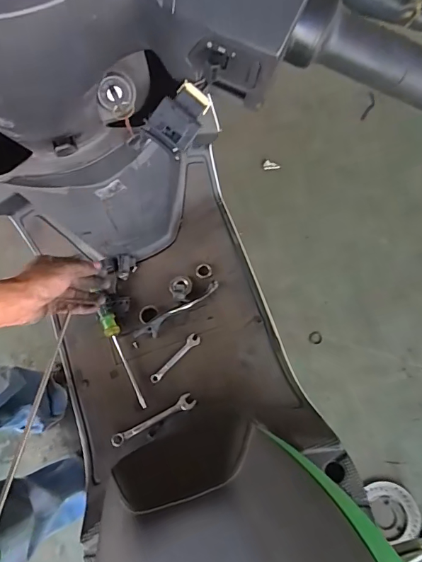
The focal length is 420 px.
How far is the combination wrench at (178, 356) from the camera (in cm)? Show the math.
Edges: (199, 335), (151, 383)
Actual span parallel to the image plane ~ 12.9 cm
Apparent span = sqrt((199 - 151)**2 + (383 - 335)**2) = 68 px
Distance from the camera = focal length * actual span / apparent span = 420 * 12.9 / 68 = 79.7 cm
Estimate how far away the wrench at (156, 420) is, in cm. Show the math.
Edges: (112, 446), (193, 398)
Actual span parallel to the image plane ~ 17.4 cm
Apparent span = sqrt((193 - 112)**2 + (446 - 398)**2) = 94 px
Distance from the camera = focal length * actual span / apparent span = 420 * 17.4 / 94 = 77.7 cm
